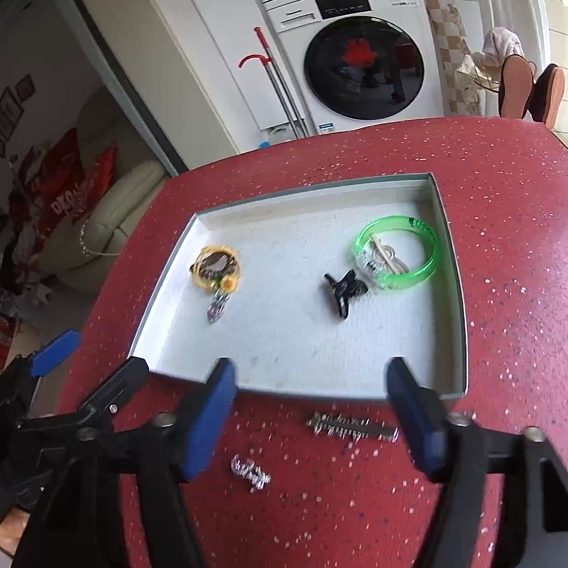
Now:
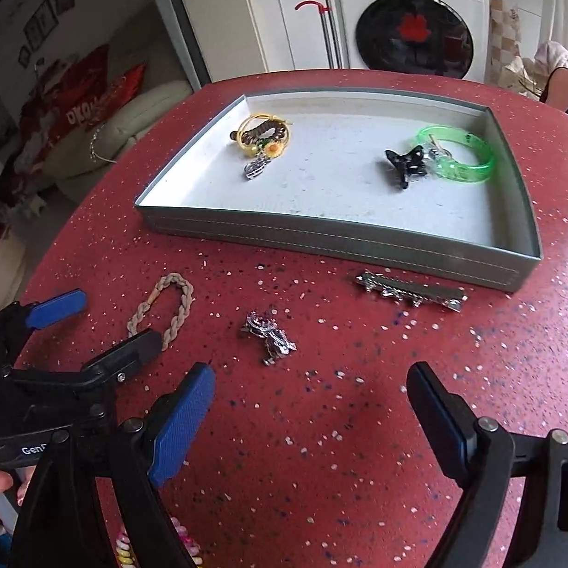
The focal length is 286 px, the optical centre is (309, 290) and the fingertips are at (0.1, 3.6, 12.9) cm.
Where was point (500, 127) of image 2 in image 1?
[442, 199]
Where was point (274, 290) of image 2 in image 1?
[248, 433]
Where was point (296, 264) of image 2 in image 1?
[262, 409]
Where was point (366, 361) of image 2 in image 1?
[322, 485]
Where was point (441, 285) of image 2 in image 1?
[379, 417]
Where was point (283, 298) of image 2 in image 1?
[255, 439]
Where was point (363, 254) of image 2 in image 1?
[313, 397]
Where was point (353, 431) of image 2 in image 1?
[318, 532]
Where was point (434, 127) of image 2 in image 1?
[375, 222]
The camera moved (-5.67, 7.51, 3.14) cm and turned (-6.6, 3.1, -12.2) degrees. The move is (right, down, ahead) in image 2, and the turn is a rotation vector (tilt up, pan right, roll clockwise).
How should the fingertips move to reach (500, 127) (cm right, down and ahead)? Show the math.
In image 1: (442, 199)
Lens distortion: too large to triangulate
Estimated depth: about 18.2 cm
Right of the camera: about 17.3 cm
Down from the camera: about -14.8 cm
Offset = (right, down, depth) - fingertips = (17.3, -14.8, 18.2) - (0.1, 3.6, 12.9) = (17.2, -18.4, 5.3) cm
Between the fingers? no
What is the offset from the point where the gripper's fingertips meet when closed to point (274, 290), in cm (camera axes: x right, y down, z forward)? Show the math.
In image 1: (248, 433)
Lens distortion: too large to triangulate
Estimated depth: about 17.5 cm
Right of the camera = (x - centre x) * depth / focal length = (274 - 309) * 17.5 / 286 = -2.1 cm
Down from the camera = (y - centre y) * depth / focal length = (290 - 290) * 17.5 / 286 = 0.0 cm
Offset = (right, down, depth) - fingertips = (-2.1, 0.0, 17.5) - (0.1, 3.6, 12.9) = (-2.2, -3.6, 4.6) cm
Between the fingers? no
